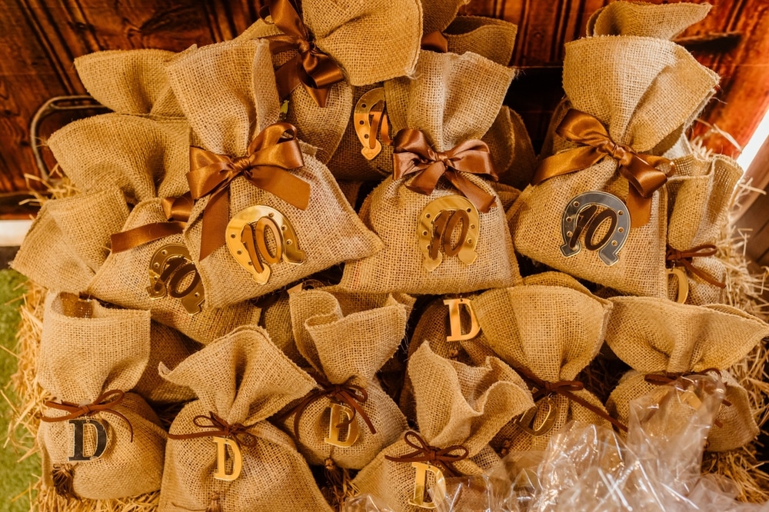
Query: Find the distance between the surface at x=471, y=241 and the camera. (in cm) Number only.
Result: 61.4
Query: Find the distance between the metallic letter charm at x=257, y=241 and the camera. (in cm) Number only.
Result: 59.0
Query: Find the distance between the burlap sack at x=232, y=137 and the camera. (in cm) Number only.
Result: 58.7
Query: Find the distance between the ribbon tail at x=214, y=223 and the camera. (in cm) Number only.
Result: 58.6
Query: Find the distance between the brown ribbon loop at x=599, y=151 and the camera. (in cm) Number only.
Result: 61.7
Query: Find the distance between the surface at x=94, y=8 and the camera. (in cm) Number only.
Result: 64.8
Query: So which is further, the surface at x=21, y=193 or the surface at x=351, y=181?
Result: surface at x=21, y=193
Query: Q: distance between the surface at x=21, y=193 and the brown ribbon loop at x=599, y=151? (in cm) Number only.
Result: 55.5
